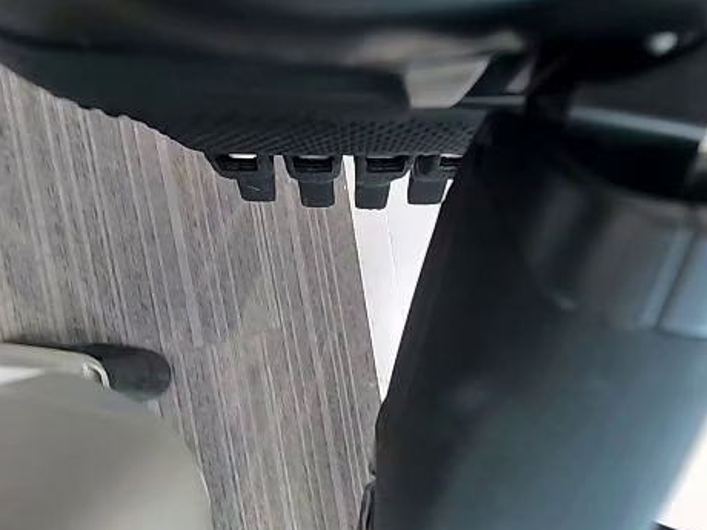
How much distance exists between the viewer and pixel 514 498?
0.160ft

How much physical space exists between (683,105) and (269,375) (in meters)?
0.656

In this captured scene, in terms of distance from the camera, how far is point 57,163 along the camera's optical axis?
0.528 m

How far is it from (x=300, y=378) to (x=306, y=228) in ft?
0.754

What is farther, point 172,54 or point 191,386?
point 191,386

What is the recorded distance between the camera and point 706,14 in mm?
42

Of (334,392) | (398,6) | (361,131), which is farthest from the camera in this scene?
(334,392)

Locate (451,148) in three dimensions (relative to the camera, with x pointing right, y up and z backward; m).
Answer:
(0.015, 0.018, -0.072)

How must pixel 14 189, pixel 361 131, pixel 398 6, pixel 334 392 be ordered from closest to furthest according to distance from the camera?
pixel 398 6
pixel 361 131
pixel 14 189
pixel 334 392

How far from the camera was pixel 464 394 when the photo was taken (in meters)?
0.049

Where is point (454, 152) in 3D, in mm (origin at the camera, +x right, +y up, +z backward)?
(16, 18, -76)

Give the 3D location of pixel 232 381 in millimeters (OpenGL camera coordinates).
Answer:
(-169, -163, -627)

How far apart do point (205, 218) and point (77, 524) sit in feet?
1.583

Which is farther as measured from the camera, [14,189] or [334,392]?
[334,392]

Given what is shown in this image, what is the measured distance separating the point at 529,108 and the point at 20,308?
23.73 inches

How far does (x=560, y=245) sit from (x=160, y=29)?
0.043 metres

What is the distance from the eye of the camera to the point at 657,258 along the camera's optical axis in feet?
0.130

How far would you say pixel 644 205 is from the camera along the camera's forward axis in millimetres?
39

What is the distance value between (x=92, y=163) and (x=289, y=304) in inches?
12.41

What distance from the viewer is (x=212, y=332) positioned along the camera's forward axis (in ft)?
2.019

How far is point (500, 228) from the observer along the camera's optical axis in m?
0.046

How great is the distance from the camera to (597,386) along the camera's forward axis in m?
0.044
